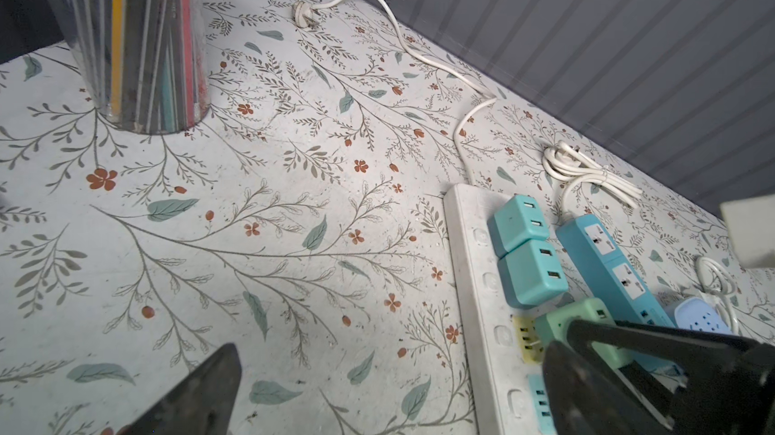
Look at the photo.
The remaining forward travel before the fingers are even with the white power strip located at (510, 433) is 52 millimeters.
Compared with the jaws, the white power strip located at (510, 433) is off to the right.
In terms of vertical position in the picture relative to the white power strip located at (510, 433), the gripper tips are further up.
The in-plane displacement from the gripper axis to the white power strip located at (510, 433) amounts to 82 millimeters right and 146 millimeters down.
